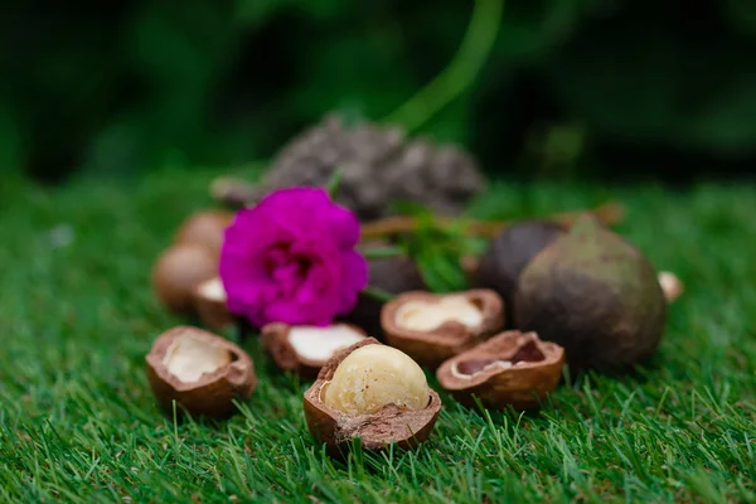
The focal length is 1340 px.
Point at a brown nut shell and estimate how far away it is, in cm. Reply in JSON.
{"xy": [366, 423], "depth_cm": 25.0}
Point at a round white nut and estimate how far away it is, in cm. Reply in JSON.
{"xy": [377, 382], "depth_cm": 25.3}
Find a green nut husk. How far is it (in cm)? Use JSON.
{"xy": [592, 299], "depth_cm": 28.9}
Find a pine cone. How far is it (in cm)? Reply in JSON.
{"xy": [376, 169], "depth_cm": 37.5}
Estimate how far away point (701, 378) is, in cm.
29.0
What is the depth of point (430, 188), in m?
0.391
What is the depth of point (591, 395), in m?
0.279
